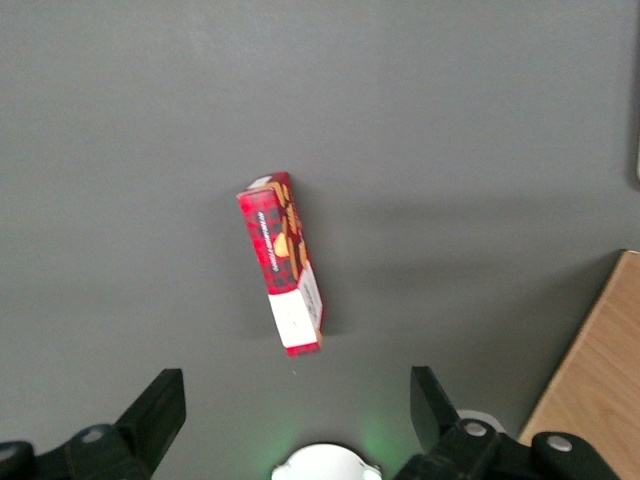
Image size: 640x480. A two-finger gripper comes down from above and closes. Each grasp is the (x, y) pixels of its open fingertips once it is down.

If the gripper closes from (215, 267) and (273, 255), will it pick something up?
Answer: No

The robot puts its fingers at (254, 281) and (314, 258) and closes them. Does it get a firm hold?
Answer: Yes

